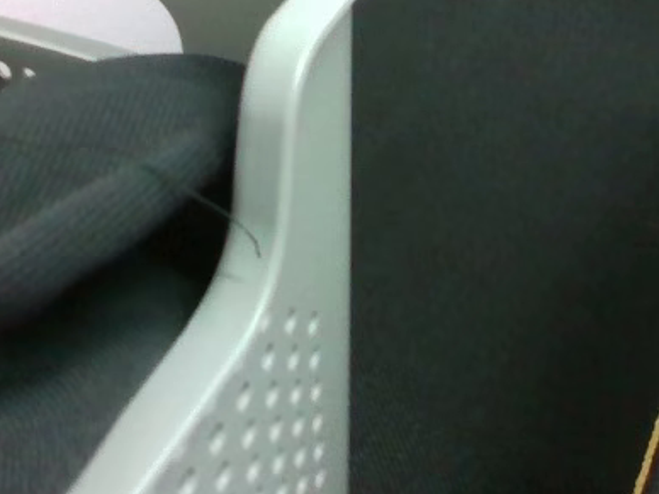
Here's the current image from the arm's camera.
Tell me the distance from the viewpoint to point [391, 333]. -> 0.376 m.
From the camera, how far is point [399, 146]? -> 0.465 m.
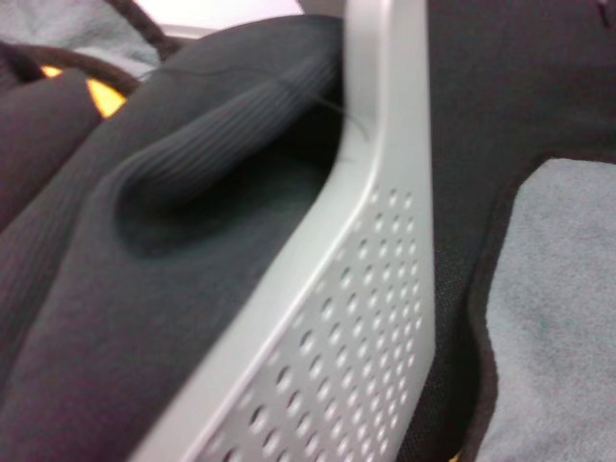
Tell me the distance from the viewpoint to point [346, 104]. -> 0.122 m.
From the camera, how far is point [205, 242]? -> 0.102 m.
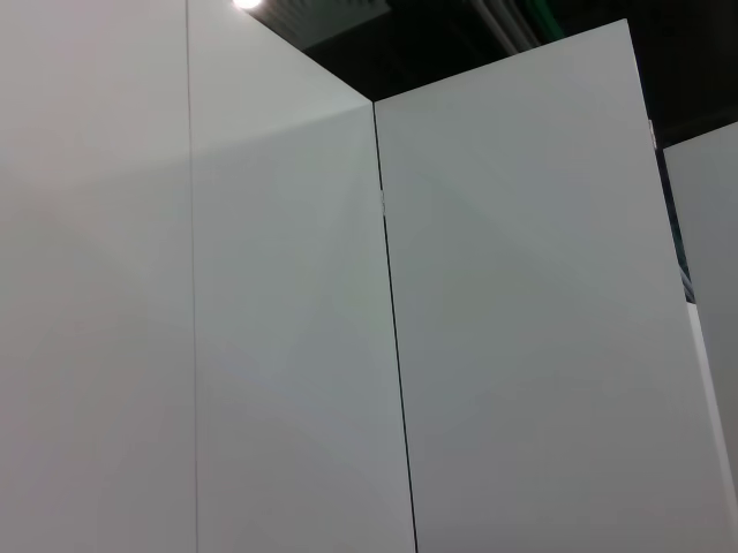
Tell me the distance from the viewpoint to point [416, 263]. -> 1.031 m.
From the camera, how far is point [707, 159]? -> 1.546 m.
